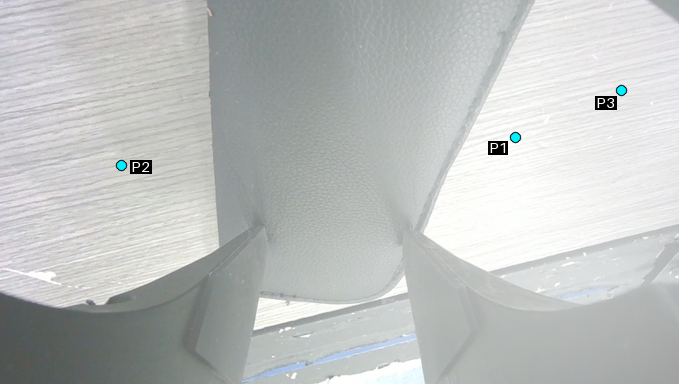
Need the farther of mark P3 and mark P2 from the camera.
mark P3
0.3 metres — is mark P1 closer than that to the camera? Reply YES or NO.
YES.
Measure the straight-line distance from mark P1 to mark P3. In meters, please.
0.056
